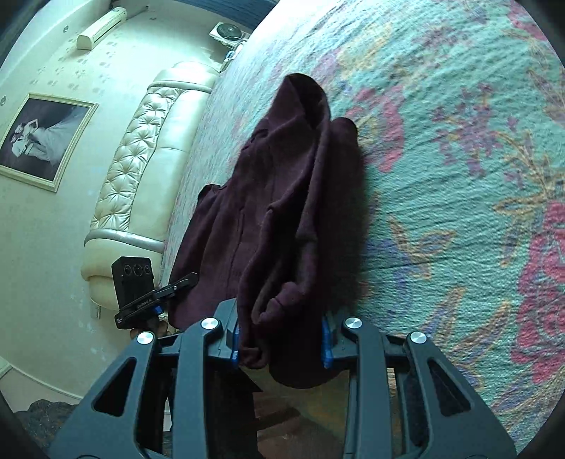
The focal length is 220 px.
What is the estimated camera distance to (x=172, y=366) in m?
0.059

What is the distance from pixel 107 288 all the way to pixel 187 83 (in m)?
1.714

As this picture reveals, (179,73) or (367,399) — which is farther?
(179,73)

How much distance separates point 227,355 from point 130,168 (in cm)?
159.9

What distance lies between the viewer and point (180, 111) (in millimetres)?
1389

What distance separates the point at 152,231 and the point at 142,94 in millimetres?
1545

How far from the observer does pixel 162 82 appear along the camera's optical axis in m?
1.373

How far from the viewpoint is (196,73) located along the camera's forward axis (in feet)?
4.999

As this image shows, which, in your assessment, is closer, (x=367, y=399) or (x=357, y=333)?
(x=367, y=399)

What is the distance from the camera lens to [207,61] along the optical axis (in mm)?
2083

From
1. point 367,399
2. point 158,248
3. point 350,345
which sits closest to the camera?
point 367,399

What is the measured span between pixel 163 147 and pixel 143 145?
168mm

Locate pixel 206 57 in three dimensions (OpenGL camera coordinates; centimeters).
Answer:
(-106.1, 228.5, -208.0)

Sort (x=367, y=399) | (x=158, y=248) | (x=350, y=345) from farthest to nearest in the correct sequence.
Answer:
(x=158, y=248), (x=350, y=345), (x=367, y=399)

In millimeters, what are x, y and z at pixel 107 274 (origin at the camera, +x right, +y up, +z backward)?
(-1036, -270, -918)

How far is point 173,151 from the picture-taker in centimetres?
131.3

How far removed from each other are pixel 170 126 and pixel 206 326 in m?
1.721

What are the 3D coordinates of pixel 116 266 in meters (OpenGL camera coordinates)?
(-0.242, -0.056, -0.236)

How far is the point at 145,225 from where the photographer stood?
1155 mm

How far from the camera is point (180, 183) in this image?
129.1cm

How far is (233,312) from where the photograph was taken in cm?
8.8

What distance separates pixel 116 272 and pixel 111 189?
130.3 cm

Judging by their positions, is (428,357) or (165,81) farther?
(165,81)
